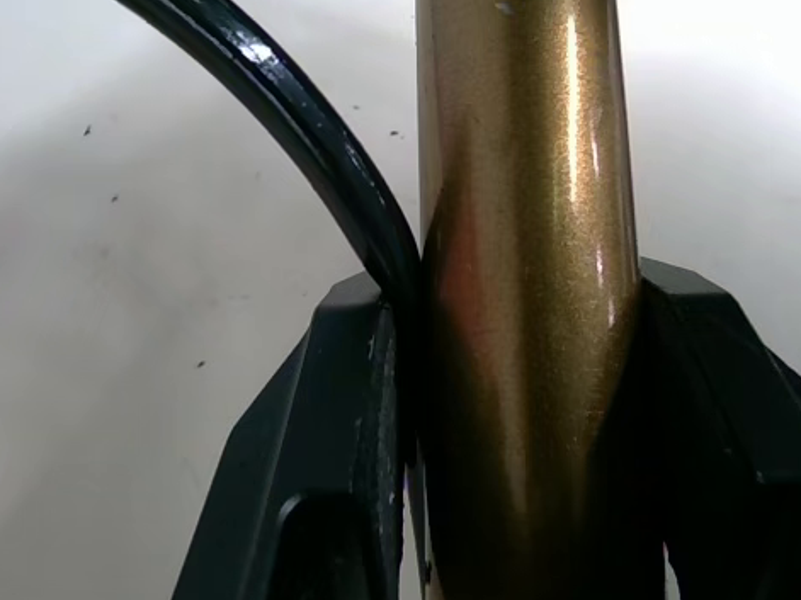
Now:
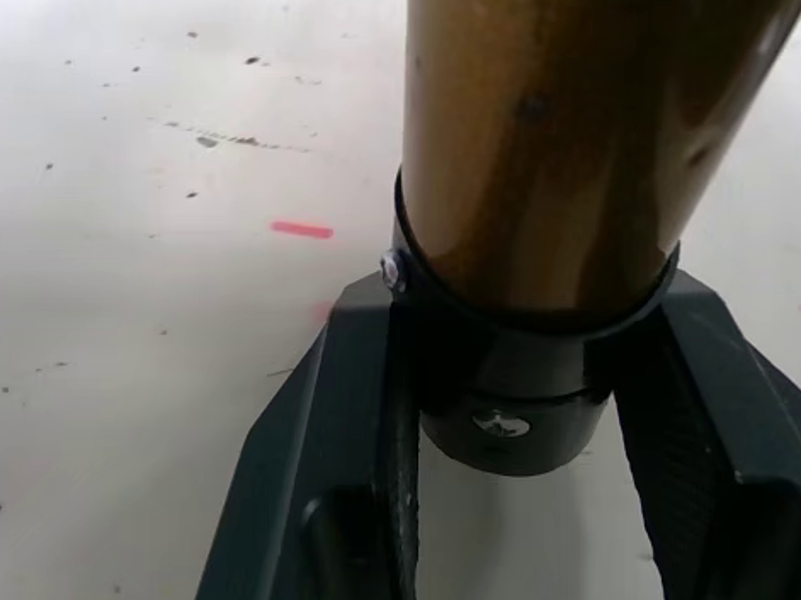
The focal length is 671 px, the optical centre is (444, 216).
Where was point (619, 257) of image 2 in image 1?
on the gripper
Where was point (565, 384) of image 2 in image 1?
on the gripper
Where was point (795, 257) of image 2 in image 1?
hidden
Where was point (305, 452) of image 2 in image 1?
on the gripper
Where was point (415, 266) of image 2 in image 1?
on the gripper
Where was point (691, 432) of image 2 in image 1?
on the gripper
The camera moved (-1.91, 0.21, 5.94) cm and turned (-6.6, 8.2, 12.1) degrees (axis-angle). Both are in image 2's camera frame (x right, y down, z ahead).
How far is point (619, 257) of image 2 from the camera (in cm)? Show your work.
Match in image 1: it moves with the camera, so can't triangulate
Depth by eye ≈ 6.1 cm
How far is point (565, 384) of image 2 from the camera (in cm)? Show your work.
Match in image 1: it moves with the camera, so can't triangulate
Depth by eye ≈ 7.2 cm
